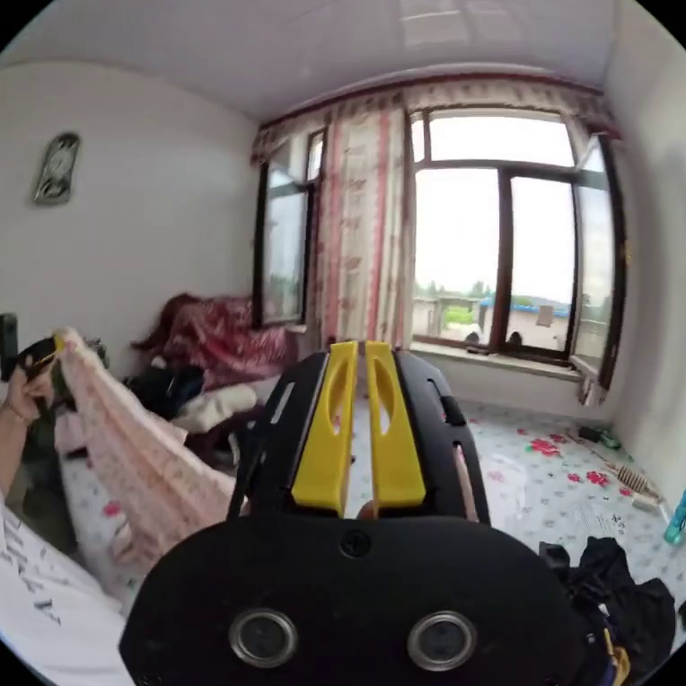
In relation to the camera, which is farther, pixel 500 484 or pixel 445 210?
pixel 445 210

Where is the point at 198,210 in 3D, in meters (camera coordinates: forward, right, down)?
(1.769, -1.217, -1.120)

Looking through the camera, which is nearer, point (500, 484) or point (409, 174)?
point (500, 484)

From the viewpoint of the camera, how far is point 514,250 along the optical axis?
5.028 feet

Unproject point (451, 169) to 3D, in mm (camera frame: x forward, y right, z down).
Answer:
(1600, 838, -1363)

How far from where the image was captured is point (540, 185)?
1.335 metres

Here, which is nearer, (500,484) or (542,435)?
(500,484)

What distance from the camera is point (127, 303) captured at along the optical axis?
4.693 ft

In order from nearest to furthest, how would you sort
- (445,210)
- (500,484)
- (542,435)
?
(500,484) < (542,435) < (445,210)

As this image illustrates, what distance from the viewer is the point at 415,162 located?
154.9 centimetres

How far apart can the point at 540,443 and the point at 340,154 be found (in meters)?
2.503

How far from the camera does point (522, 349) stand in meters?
1.613

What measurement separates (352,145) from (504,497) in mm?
2475

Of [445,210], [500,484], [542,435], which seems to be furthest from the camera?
[445,210]

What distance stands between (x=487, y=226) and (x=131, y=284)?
8.689ft

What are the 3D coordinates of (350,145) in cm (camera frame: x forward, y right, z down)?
(169.4, 5.6, -159.8)

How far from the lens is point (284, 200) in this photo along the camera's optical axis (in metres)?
1.968

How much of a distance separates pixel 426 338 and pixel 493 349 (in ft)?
1.720

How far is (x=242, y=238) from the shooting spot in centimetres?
215.6

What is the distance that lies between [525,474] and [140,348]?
254.1 centimetres

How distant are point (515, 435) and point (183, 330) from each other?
226.4 centimetres

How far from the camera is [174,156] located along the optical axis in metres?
1.459

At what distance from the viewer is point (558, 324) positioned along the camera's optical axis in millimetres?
1471
